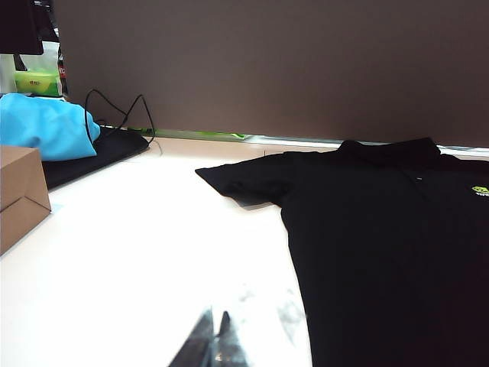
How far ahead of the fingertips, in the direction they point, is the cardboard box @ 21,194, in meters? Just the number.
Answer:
0.275
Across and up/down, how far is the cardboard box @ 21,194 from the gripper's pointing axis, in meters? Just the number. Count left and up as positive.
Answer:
+0.256, -0.123
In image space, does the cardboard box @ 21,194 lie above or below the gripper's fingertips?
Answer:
above
